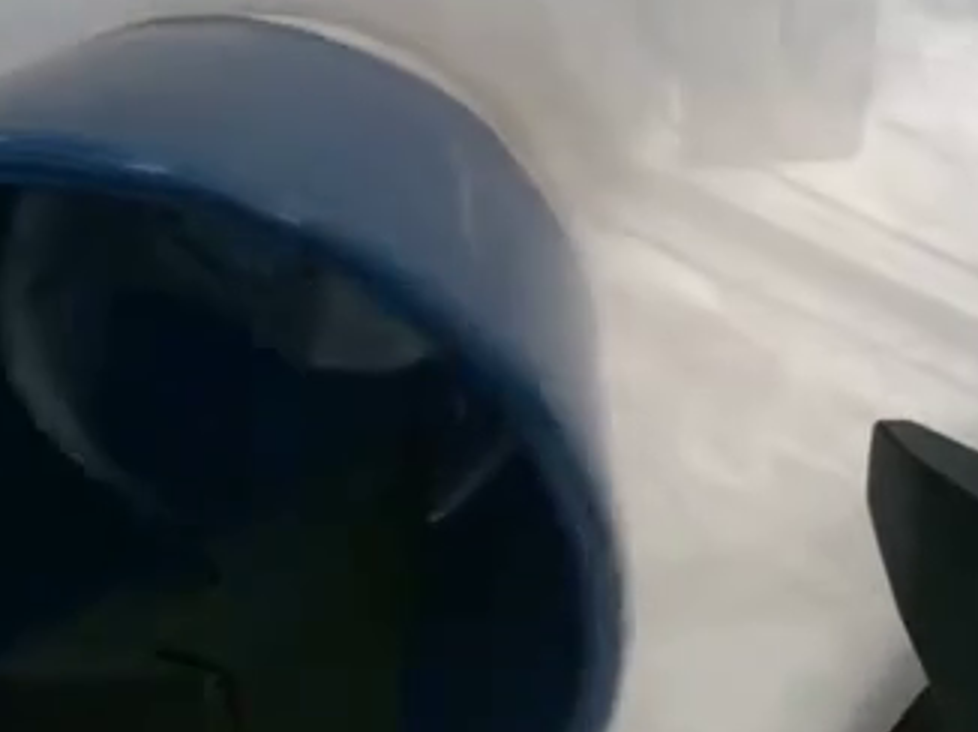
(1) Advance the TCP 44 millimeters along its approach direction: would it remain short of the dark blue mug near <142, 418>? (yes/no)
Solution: Yes
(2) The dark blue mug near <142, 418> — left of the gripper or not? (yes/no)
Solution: Yes
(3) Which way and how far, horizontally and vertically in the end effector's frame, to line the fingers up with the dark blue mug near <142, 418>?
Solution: 89 millimeters to the left / 25 millimeters down
